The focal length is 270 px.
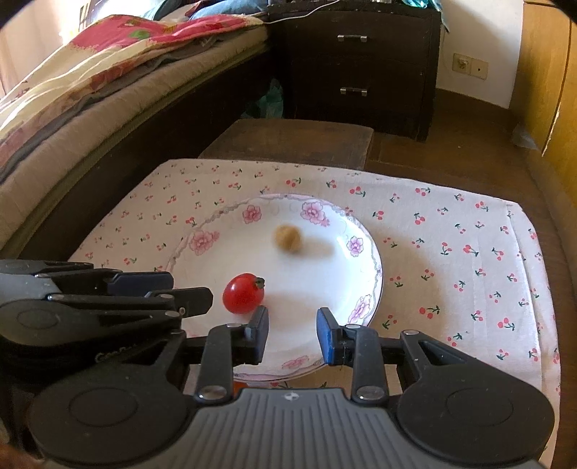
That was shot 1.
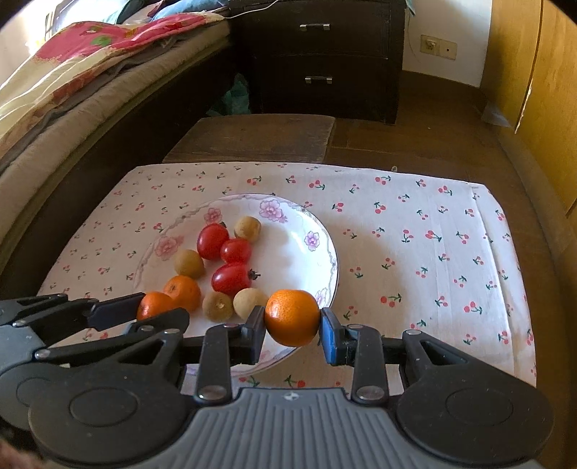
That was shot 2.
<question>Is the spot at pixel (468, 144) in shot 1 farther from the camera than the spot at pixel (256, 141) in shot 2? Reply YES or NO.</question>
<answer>YES</answer>
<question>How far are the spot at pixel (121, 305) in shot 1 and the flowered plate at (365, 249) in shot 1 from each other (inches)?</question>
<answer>7.3</answer>
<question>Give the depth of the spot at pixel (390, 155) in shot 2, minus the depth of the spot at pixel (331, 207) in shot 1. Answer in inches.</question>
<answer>19.7</answer>
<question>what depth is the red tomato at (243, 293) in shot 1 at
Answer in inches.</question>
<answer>7.6</answer>
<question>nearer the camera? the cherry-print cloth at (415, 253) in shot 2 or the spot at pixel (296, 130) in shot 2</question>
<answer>cherry-print cloth at (415, 253) in shot 2</answer>
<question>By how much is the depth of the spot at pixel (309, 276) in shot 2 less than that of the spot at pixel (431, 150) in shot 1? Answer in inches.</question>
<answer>22.3</answer>
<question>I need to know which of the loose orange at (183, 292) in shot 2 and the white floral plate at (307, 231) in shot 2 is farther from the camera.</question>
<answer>white floral plate</answer>
